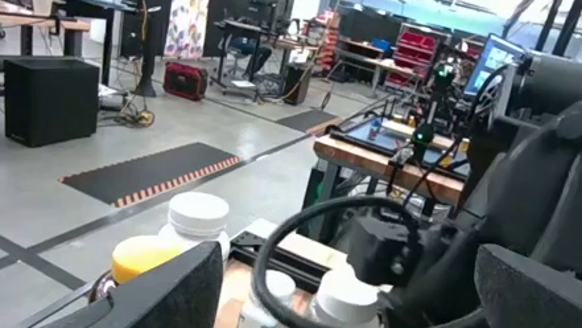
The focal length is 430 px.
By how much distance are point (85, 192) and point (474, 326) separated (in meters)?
2.937

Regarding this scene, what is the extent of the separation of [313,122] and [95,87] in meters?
2.663

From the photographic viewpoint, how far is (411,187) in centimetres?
172.9

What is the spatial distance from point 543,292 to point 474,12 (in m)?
5.538

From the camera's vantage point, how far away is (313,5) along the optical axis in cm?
569.8

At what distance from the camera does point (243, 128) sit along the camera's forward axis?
189.55 inches

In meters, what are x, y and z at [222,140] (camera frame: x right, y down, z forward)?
(-0.666, -0.221, 4.269)

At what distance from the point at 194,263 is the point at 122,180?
3.158 m

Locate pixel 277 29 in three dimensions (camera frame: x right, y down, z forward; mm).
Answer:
(-166, -1773, 5812)

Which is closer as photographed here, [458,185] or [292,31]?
[458,185]

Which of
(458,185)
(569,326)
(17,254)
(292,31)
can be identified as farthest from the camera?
(292,31)

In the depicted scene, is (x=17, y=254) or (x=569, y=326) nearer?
(x=569, y=326)

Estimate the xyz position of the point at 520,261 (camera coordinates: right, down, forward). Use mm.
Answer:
(50, 21, 89)

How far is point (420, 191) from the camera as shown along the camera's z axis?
1715mm

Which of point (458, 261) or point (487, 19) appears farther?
point (487, 19)

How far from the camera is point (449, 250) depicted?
0.208 meters

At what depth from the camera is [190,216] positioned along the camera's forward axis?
369mm

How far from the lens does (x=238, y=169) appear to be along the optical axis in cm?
364.7

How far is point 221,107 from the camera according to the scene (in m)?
5.434

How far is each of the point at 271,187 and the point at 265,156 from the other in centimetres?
72.6

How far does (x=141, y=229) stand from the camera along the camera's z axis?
2.492 m

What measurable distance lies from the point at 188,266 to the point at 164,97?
18.118 ft

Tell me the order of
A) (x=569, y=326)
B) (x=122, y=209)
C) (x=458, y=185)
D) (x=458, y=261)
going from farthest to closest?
(x=122, y=209), (x=458, y=185), (x=458, y=261), (x=569, y=326)
